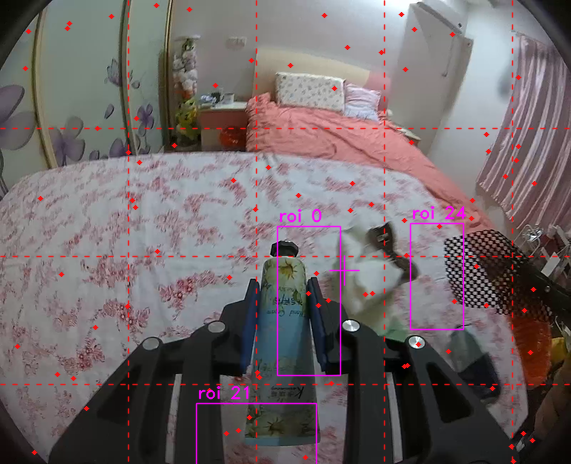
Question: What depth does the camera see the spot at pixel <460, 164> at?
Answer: The z-distance from the camera to the spot at pixel <460, 164> is 206 cm.

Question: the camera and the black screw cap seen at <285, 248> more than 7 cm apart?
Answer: Yes

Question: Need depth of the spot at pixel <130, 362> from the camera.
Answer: In camera coordinates, the spot at pixel <130, 362> has a depth of 5 cm.

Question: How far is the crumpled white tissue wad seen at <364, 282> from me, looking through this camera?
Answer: The crumpled white tissue wad seen at <364, 282> has a depth from the camera of 15 cm.

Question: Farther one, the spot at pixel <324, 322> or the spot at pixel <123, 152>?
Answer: Between the spot at pixel <324, 322> and the spot at pixel <123, 152>, the object deeper in the scene is the spot at pixel <123, 152>.

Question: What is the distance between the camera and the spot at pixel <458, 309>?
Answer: Relative to the camera, the spot at pixel <458, 309> sits at a depth of 20 cm.

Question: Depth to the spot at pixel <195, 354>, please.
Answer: From the viewpoint of this photo, the spot at pixel <195, 354> is 6 cm away.

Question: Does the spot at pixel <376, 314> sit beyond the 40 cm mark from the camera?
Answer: No

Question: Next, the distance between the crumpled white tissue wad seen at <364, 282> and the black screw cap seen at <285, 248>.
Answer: distance from the crumpled white tissue wad seen at <364, 282> to the black screw cap seen at <285, 248> is roughly 7 cm

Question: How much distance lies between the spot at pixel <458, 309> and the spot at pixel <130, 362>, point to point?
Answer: The spot at pixel <130, 362> lies at a distance from the spot at pixel <458, 309> of about 32 cm.

